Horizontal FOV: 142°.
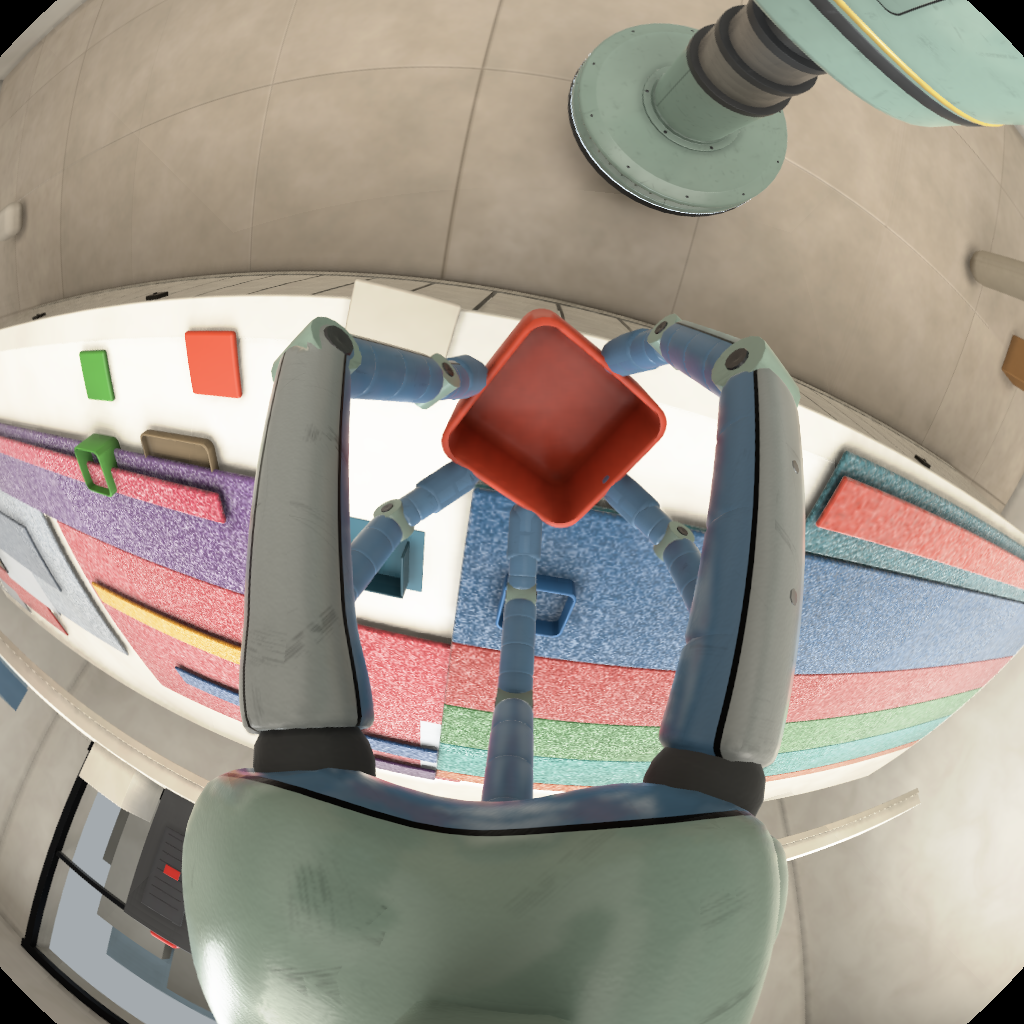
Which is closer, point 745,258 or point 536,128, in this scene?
point 536,128

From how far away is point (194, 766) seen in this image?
1853mm

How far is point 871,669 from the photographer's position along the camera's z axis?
0.502 meters

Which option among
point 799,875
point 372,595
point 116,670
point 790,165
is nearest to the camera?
point 372,595

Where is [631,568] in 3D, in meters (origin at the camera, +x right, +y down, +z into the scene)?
(0.114, 0.054, 0.381)

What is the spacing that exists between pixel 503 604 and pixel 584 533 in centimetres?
12.3

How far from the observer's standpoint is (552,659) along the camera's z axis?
1.568ft

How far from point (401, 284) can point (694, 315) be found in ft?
2.415

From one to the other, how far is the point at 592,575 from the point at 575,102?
2.780 feet

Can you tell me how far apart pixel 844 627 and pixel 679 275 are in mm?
883

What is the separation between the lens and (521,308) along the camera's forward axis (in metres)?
0.714

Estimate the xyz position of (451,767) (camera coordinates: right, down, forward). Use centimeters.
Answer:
(-12.8, 54.1, 75.4)

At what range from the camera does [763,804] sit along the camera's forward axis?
2.314 m

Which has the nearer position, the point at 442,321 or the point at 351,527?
the point at 442,321

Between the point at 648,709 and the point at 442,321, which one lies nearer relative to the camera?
the point at 442,321

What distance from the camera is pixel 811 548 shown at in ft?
1.183

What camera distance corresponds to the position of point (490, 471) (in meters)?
0.175

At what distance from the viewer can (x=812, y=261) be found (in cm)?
77.6

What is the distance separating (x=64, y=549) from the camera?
520 mm

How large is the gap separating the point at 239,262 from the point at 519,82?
2.998ft

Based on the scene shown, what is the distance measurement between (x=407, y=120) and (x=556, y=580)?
3.631 feet

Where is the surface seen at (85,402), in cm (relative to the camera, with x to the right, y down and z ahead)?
(-56.2, -14.4, 32.0)

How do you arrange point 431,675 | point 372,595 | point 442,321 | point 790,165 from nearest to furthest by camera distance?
1. point 442,321
2. point 372,595
3. point 431,675
4. point 790,165
